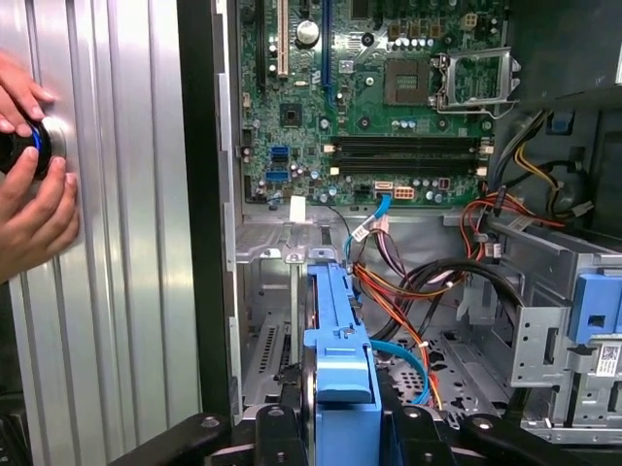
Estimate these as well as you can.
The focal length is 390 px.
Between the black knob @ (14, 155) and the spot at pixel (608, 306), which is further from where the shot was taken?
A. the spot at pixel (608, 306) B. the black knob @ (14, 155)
B
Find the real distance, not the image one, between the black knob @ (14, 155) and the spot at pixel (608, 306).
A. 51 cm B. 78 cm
A
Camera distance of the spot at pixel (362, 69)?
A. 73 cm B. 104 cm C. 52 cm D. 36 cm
D
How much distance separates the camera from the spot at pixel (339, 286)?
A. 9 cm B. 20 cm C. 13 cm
B
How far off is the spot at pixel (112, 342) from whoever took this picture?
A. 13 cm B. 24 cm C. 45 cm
C
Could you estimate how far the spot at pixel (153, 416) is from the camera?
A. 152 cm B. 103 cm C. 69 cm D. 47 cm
D
